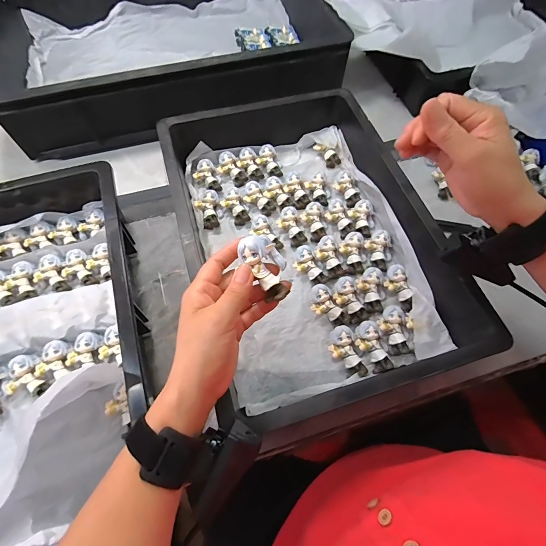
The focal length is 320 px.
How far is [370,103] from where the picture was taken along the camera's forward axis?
0.65 metres

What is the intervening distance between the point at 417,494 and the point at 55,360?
0.39m

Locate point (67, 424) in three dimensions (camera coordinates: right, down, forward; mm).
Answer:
(-222, 164, 347)

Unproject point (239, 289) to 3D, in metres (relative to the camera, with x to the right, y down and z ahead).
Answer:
(-0.027, 0.013, 0.263)

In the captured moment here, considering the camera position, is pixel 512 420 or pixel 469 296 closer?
pixel 469 296

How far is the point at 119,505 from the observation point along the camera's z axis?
22.3cm

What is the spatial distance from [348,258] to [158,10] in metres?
0.72

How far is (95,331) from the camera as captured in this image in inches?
15.34

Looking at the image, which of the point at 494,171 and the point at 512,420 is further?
the point at 512,420

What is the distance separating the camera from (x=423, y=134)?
0.892 ft

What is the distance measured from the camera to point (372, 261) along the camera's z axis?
1.533 ft

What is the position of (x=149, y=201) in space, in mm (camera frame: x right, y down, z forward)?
(-199, -116, 515)

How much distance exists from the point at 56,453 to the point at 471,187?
0.47m

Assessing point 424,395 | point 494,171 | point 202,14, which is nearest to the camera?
point 494,171

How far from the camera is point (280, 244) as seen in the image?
0.47 meters

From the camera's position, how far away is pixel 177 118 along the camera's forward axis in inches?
18.41

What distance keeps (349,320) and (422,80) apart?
0.45m

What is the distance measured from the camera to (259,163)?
20.98 inches

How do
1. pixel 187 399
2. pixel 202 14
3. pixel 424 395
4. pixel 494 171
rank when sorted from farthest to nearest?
pixel 202 14, pixel 424 395, pixel 494 171, pixel 187 399

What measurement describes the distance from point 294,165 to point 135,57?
17.08 inches

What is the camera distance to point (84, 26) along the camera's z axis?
0.69 metres

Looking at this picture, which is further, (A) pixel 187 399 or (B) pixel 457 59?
(B) pixel 457 59

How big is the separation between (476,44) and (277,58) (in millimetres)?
480
